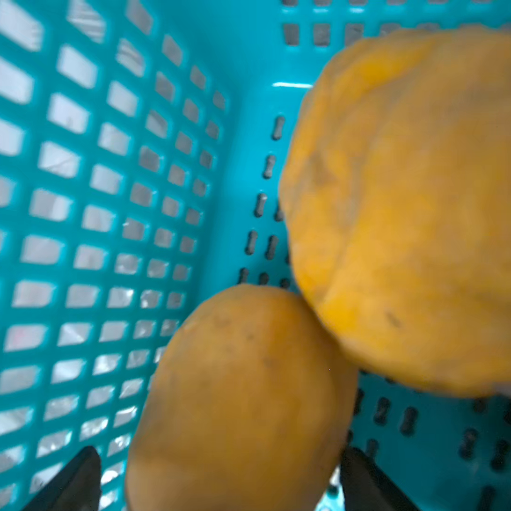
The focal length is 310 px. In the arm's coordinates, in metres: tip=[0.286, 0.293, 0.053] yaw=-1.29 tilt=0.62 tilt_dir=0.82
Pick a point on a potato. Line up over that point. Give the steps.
Potato: at (240, 412)
Going straight down, the gripper lands at: (227, 460)
Gap right in the image ~ 0.008 m
Gap up in the image ~ 0.018 m
Image right, in the arm's axes = (cos(yaw), sin(yaw)) = (cos(-1.29), sin(-1.29)) = (0.277, -0.961)
Image up, in the arm's axes = (-sin(yaw), cos(yaw)) = (0.961, 0.277)
Move = gap right * image right + gap up * image up = 0.008 * (0.277, -0.961) + 0.018 * (0.961, 0.277) = (0.020, -0.003) m
Goal = tip + move = (0.286, 0.293) + (0.020, -0.003) = (0.306, 0.290) m
Length of the move = sqrt(0.020**2 + (-0.003)**2) = 0.02022 m
Lined up to begin with (within 0.02 m)? 0.02022 >= 0.02, so no
